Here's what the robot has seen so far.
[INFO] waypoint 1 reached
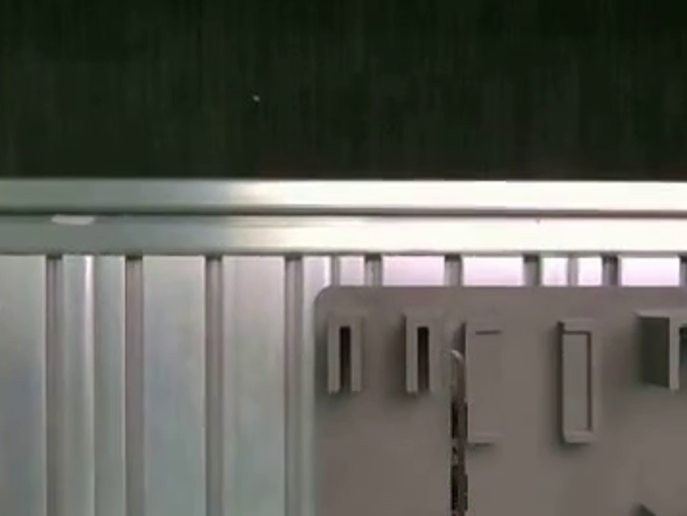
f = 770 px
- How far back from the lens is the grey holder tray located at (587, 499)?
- I'd estimate 358 mm.
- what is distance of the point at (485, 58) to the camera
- 1190 mm from the camera.
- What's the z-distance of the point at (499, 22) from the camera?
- Around 1194 mm.
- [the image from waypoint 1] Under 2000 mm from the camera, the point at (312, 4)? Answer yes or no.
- Yes.
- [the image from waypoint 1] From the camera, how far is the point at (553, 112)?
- About 1178 mm from the camera.
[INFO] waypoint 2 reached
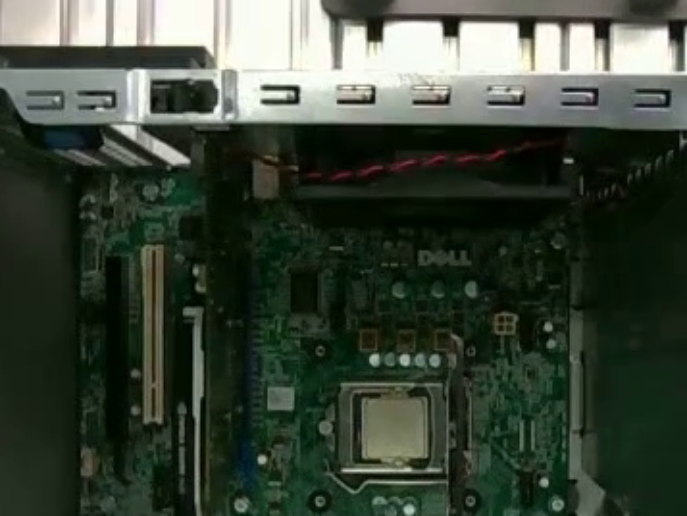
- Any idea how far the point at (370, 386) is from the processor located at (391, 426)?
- My estimate is 22 mm.
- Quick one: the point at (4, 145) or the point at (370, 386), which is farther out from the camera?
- Farther: the point at (370, 386)
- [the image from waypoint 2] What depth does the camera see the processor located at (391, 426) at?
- I'd estimate 371 mm.
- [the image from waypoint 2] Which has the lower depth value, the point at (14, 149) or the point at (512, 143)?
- The point at (512, 143), I think.
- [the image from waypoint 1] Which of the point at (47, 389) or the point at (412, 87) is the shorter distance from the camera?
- That would be the point at (47, 389).
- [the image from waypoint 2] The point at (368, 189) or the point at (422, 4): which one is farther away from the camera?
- I think the point at (422, 4).
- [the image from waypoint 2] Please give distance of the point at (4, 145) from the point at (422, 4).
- Straight line: 210 mm.
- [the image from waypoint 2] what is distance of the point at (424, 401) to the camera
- Maybe 371 mm.
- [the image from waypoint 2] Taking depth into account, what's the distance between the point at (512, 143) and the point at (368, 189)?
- I'd say 47 mm.
